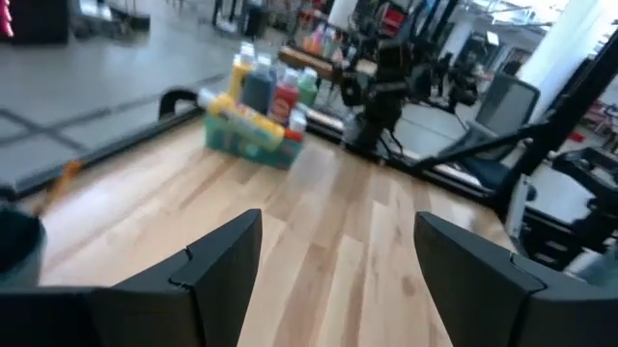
1. xyz of the yellow bottle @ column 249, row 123 relative to the camera, in cm, axes x right, y down, z forward.
[-10.9, -9.4, 55.8]
2. Report the vector from the camera to the dark teal cup as three numbers in cm, with axes x right, y down, z forward.
[-20.6, 3.9, 22.2]
